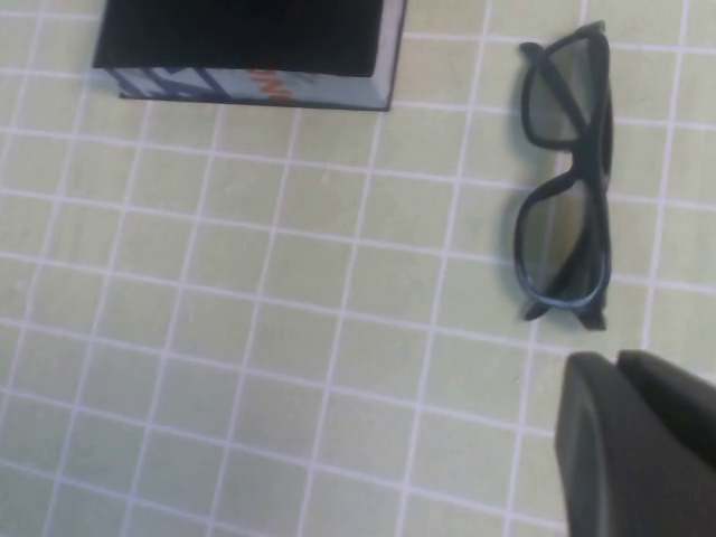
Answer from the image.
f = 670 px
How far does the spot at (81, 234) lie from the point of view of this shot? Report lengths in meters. 0.401 meters
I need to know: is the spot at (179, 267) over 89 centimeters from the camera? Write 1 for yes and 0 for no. 0
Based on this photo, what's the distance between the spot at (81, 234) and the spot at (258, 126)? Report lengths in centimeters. 12.4 centimeters
